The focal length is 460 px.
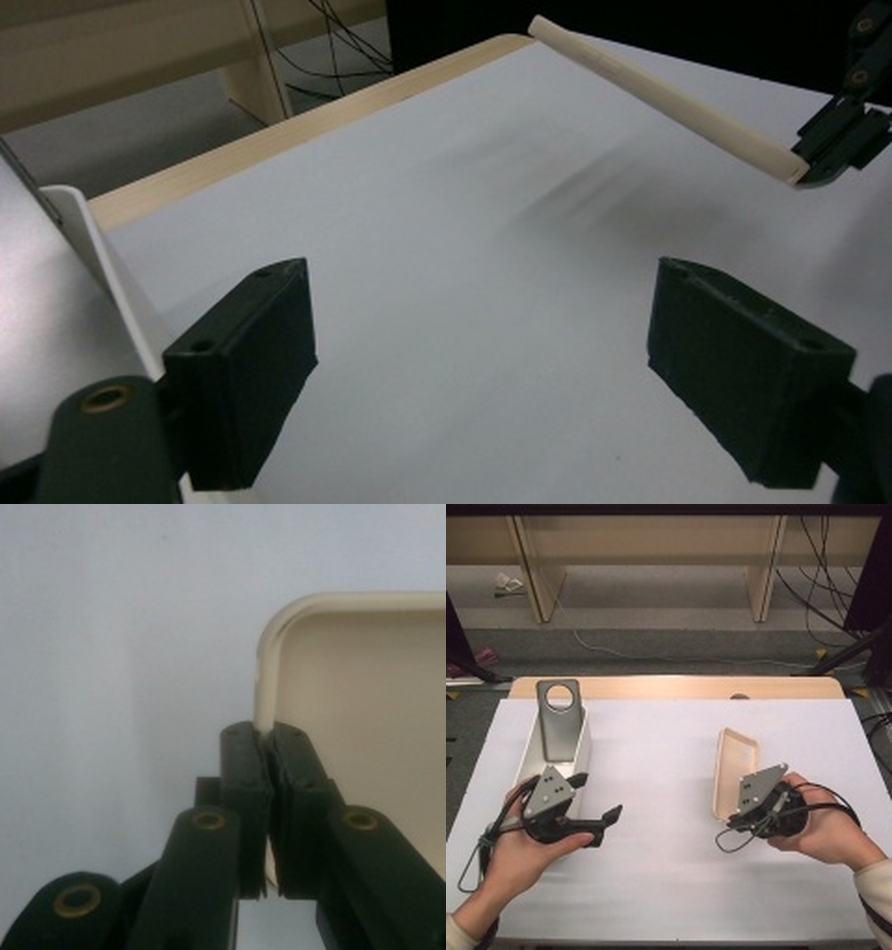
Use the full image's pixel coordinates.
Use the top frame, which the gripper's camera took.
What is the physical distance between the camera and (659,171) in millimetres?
364

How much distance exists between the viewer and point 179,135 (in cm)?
186.8

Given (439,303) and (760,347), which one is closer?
(760,347)

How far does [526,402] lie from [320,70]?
2250 millimetres

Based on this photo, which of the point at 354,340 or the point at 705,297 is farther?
the point at 354,340

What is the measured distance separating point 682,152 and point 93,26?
1551 mm

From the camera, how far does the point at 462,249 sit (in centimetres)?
31.0

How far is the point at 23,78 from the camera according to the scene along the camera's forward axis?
1214 millimetres

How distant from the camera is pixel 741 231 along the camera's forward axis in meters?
0.31

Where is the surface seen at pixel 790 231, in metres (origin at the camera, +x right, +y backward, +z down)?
(0.234, -0.307, -0.014)

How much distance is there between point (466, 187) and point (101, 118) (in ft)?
7.66

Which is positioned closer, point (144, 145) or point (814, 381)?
point (814, 381)

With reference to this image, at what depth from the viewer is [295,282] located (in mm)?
91

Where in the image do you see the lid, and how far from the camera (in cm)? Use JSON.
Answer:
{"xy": [663, 89], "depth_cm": 22.5}

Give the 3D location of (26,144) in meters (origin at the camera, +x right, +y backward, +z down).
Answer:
(-1.737, -1.881, -0.453)

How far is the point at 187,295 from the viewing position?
289mm

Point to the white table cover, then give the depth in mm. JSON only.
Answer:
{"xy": [474, 261], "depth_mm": 300}

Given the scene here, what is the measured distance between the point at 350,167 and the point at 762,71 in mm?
914

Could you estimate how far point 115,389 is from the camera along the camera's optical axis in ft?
0.21
